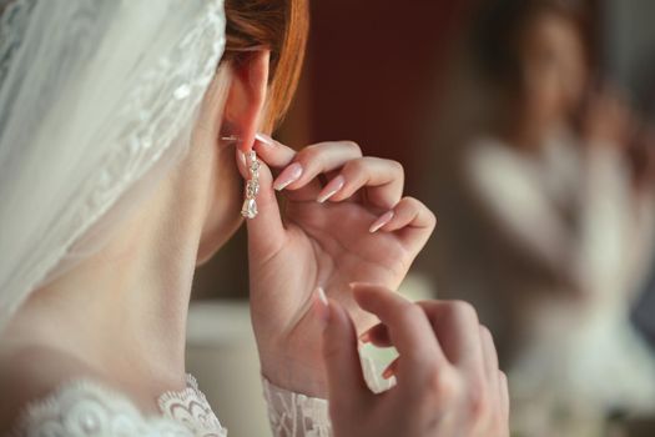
**The point at (247,146) is how far from the dangling earring at (250,182)?
[a] 27 millimetres
[b] 60 millimetres
[c] 131 millimetres**
a

**If I drew a straight line from the point at (48,114) to the point at (130,195), how long would it be?
[a] 89 millimetres
[b] 61 millimetres
[c] 189 millimetres
[d] 130 millimetres**
b

**Work out how far the point at (48,114) is from the camera's viewpoint.
[a] 874 millimetres
[b] 1768 millimetres
[c] 213 millimetres
[d] 432 millimetres**
a

**Estimate depth: the dangling earring at (250,182).
[a] 1025 millimetres
[b] 2014 millimetres**
a

**How far back from the lens is the point at (127,79)?
[a] 874 millimetres
[b] 1769 millimetres**
a

**what depth is the point at (130,195) at
[a] 543 millimetres
[b] 896 millimetres**
b

